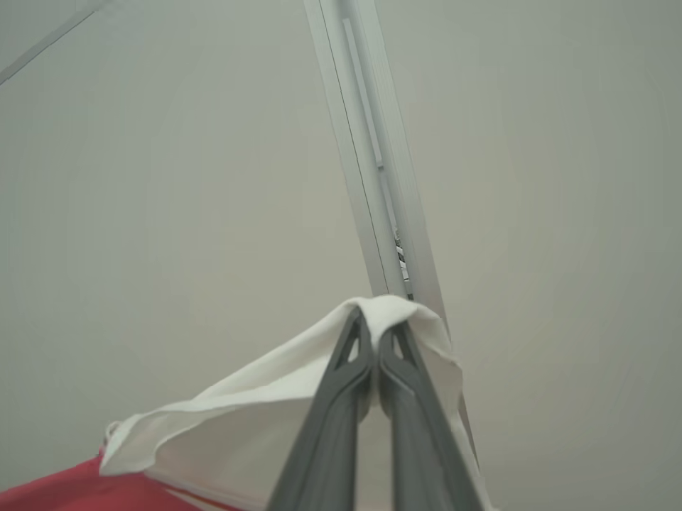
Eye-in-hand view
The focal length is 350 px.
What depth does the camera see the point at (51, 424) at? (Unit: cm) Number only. 64.7
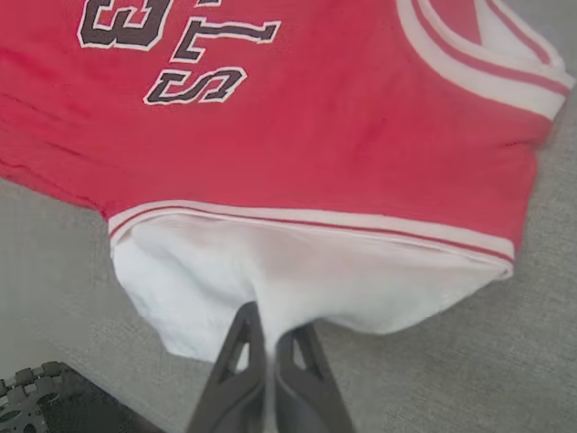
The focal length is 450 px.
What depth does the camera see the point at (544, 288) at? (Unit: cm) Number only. 18.3
